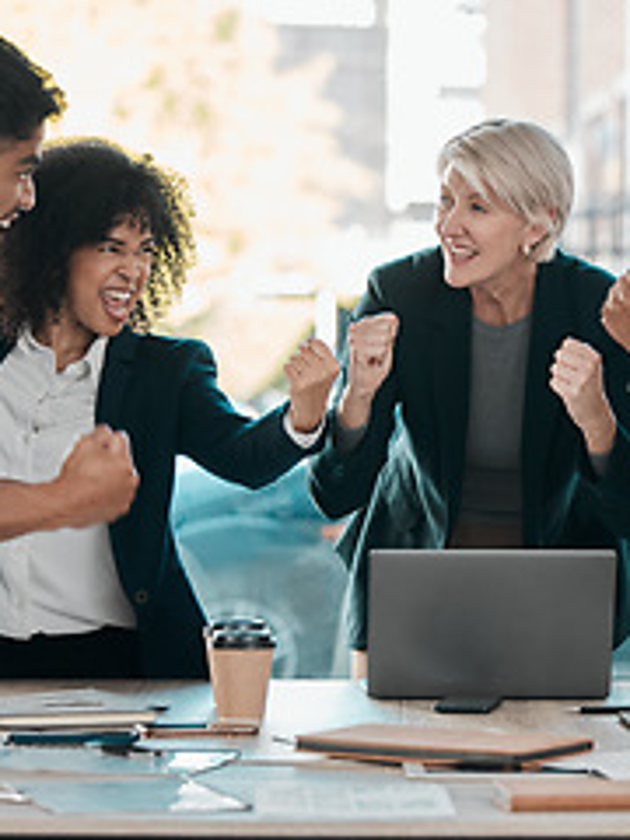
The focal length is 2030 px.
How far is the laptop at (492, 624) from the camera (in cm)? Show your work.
Endpoints: (365, 621), (615, 621)
Real span ≈ 34.9 cm
Apparent span = 615 - 365 = 250 px
Distance = focal length × real span / apparent span = 2030 × 34.9 / 250 = 283.4 cm
